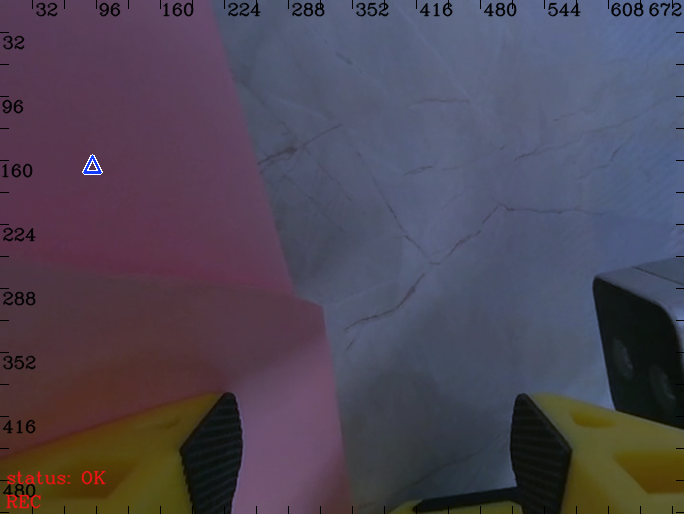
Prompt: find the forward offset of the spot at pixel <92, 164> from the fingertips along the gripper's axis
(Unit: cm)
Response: around 0.7 cm

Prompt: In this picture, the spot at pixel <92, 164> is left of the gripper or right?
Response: left

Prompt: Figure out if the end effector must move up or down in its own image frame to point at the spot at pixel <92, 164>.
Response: up

